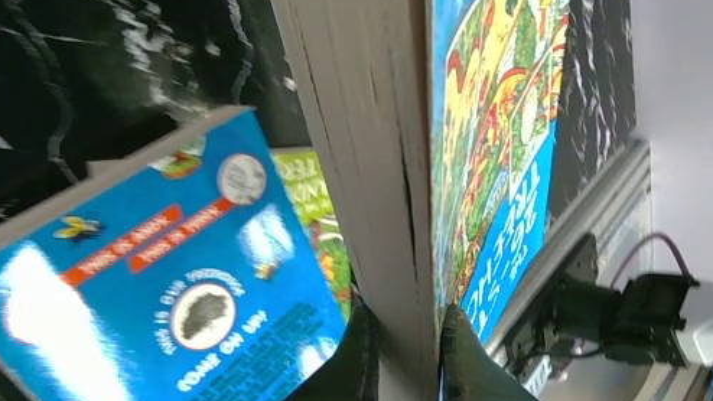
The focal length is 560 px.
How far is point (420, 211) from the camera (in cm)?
10.0
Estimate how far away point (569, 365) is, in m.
0.683
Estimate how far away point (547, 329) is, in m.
0.604
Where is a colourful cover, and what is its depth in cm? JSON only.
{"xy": [172, 299], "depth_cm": 23.2}
